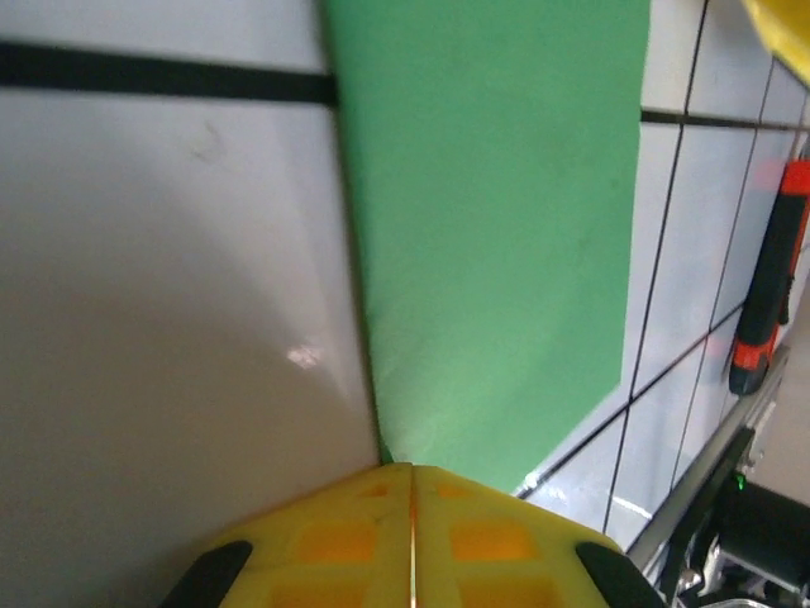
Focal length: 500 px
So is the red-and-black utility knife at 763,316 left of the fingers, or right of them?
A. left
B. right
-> B.
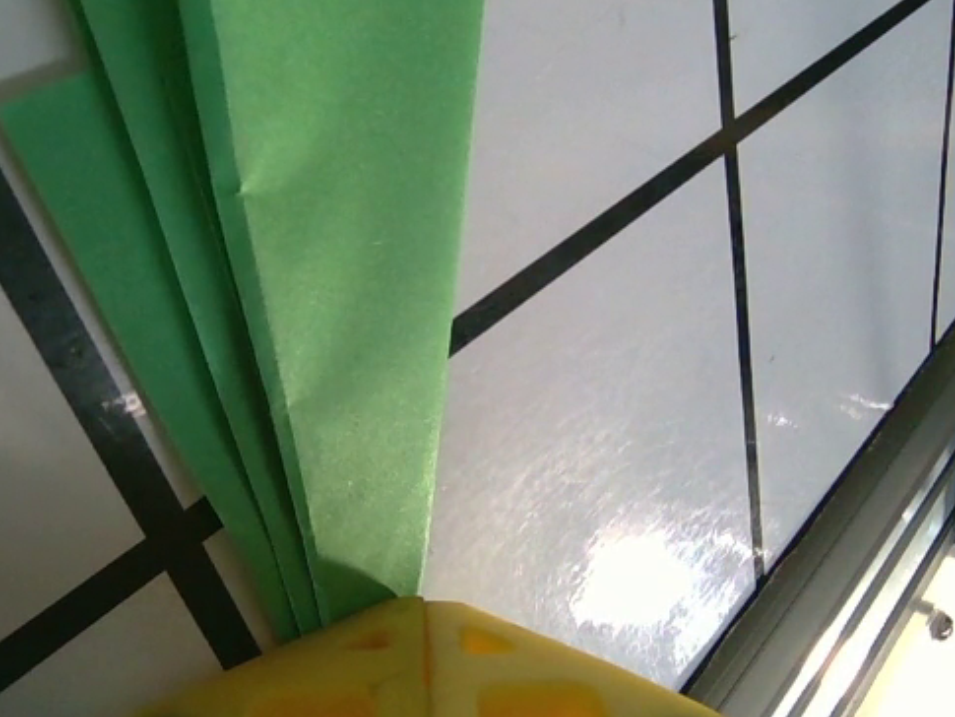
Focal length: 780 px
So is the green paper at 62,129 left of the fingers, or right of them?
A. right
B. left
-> B.
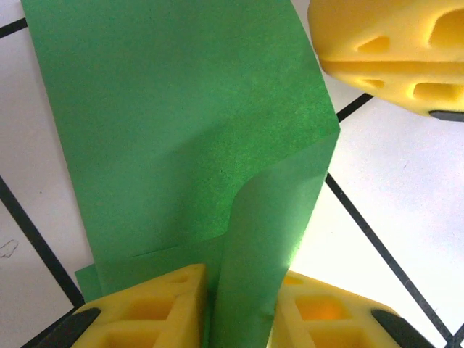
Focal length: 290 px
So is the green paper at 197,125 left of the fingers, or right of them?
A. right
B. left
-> B.
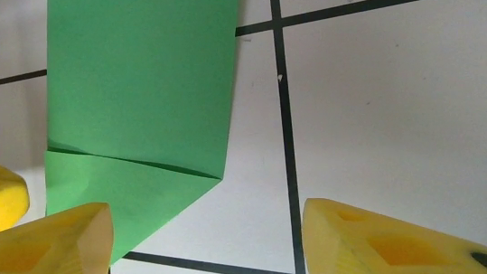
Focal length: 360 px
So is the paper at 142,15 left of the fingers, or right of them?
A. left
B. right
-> A.
